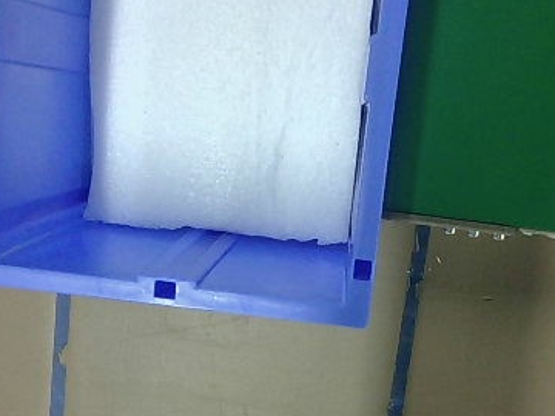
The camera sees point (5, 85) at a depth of 36.4 centimetres.
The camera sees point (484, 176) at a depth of 39.3 centimetres.
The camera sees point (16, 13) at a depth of 36.5 centimetres.
